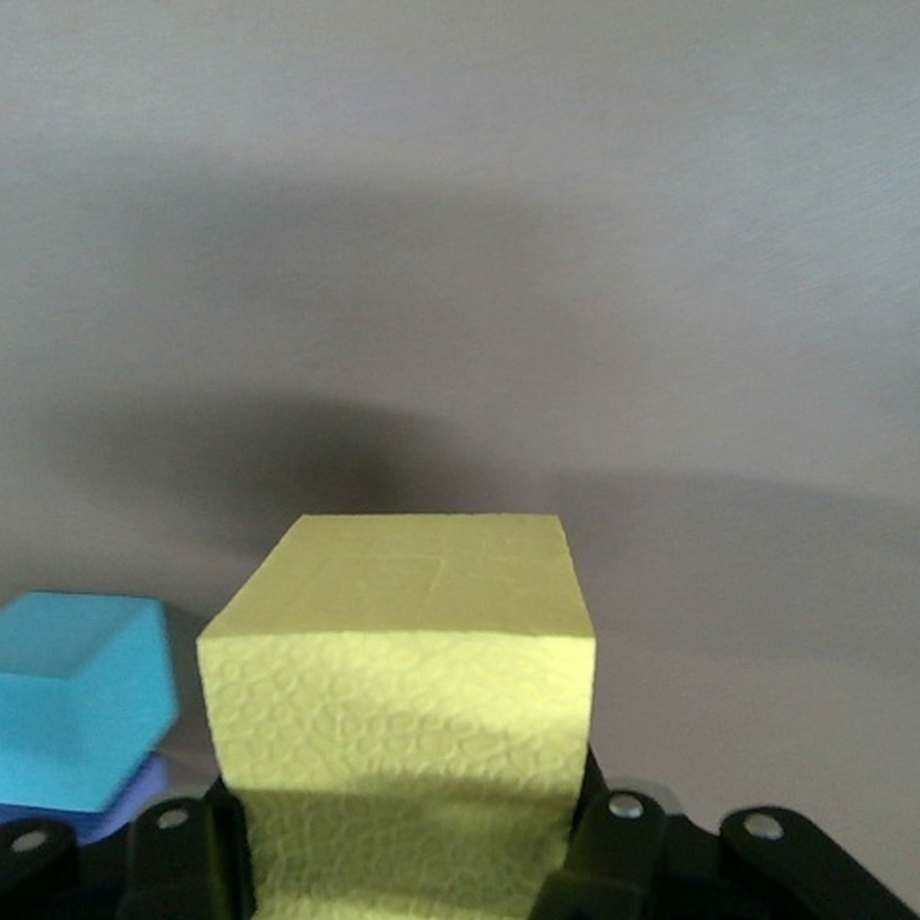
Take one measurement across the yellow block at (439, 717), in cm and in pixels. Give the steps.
Physical span ≈ 5.8 cm
Edges: (209, 717), (589, 717)
Span in the image = 589 - 209 = 380 px
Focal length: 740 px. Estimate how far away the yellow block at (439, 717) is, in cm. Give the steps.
Depth = focal length × physical span / span in the image = 740 × 5.8 / 380 = 11.3 cm
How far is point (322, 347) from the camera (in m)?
0.267
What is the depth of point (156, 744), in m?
0.338
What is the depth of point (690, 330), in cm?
24.6
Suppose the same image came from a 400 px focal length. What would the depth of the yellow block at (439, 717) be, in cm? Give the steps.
Depth = focal length × physical span / span in the image = 400 × 5.8 / 380 = 6.1 cm
